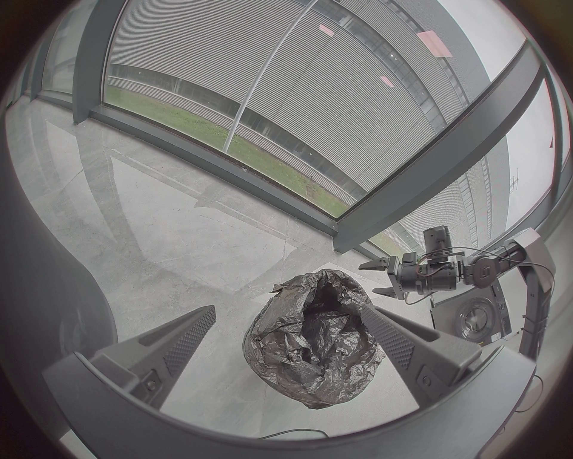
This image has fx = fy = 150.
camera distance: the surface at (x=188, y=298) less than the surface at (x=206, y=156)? yes
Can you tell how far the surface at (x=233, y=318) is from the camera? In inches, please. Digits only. 13.9
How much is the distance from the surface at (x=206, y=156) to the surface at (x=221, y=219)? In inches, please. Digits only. 10.1
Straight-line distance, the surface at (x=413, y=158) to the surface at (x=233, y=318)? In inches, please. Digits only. 30.3
